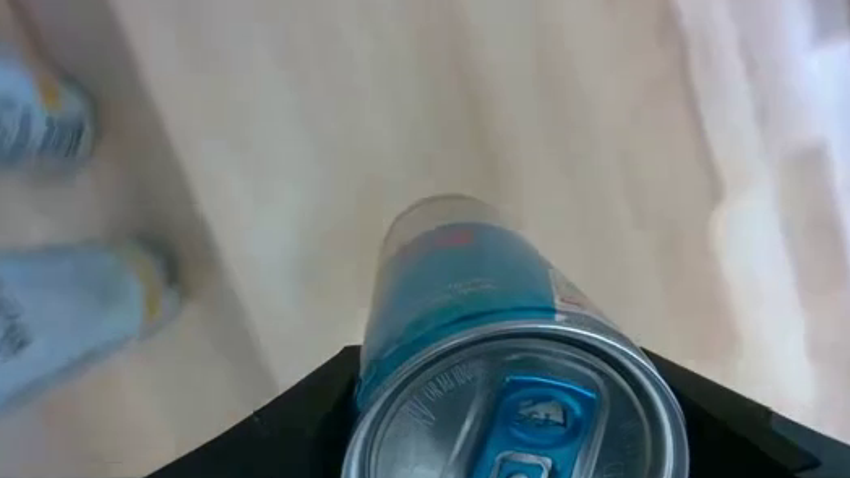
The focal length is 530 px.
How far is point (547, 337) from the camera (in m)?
0.071
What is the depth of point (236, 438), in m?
0.067
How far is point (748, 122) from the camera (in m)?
0.315
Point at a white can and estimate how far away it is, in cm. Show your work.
Position in the image: (15, 110)
Edges: (17, 57), (17, 162)
Span in the image = 162 - 57 = 105 px
True span ~ 4.2 cm
Distance = focal length * true span / span in the image = 530 * 4.2 / 105 = 21.2 cm
